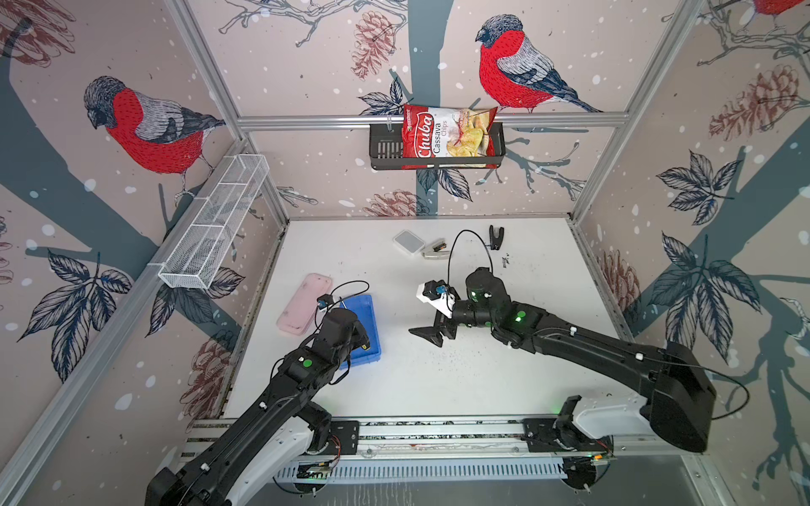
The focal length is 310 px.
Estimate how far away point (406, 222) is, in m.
1.268
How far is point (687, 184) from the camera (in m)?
0.750
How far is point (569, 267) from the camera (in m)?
1.082
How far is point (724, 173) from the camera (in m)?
0.659
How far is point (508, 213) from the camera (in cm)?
127.7
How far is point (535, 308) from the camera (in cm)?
59.2
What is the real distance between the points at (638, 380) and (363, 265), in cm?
83.7
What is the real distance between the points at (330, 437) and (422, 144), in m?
0.807
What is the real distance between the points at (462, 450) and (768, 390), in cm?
62.5
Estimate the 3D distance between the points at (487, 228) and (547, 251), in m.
0.234
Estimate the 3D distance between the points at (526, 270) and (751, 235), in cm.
55.2
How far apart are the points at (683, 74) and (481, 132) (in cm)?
55.9
